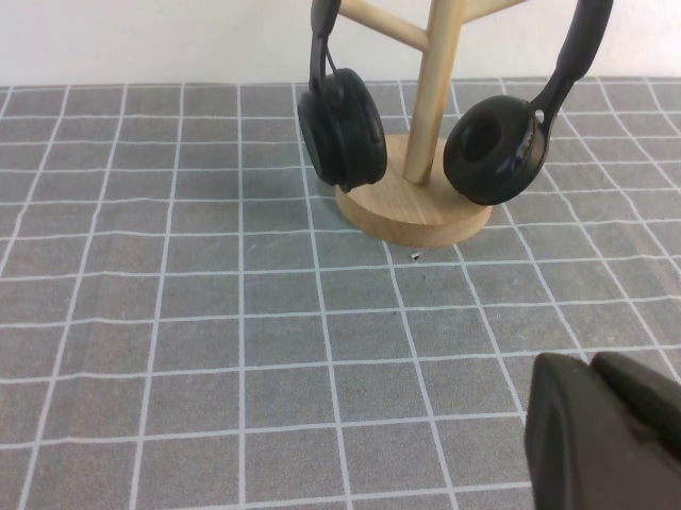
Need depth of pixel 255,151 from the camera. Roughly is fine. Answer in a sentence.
The image puts pixel 255,151 at a depth of 514 millimeters.
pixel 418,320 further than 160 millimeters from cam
yes
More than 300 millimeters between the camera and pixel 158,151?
yes
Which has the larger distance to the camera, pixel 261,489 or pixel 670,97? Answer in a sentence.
For pixel 261,489 versus pixel 670,97, the deeper object is pixel 670,97.
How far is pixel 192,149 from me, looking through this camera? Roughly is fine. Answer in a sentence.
The range from the camera to pixel 192,149 is 512 millimeters.
